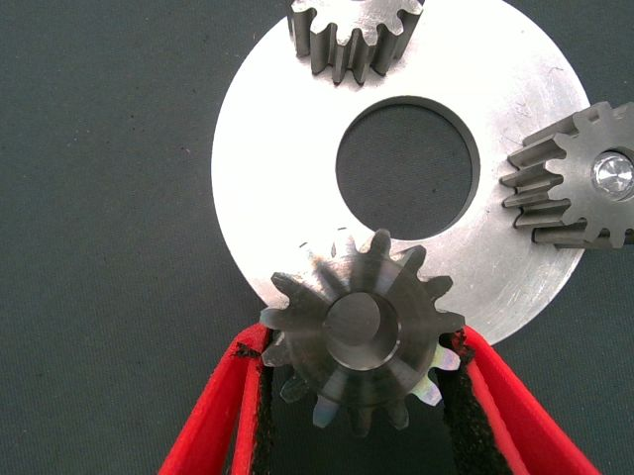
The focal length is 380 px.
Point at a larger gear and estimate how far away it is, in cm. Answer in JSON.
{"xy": [372, 348], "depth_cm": 7.8}
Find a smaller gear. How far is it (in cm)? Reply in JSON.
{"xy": [573, 182], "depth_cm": 11.1}
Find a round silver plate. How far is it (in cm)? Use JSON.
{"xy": [478, 64], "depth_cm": 13.8}
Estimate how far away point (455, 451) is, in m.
0.079
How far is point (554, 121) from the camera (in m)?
0.138
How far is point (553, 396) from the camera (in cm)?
14.6
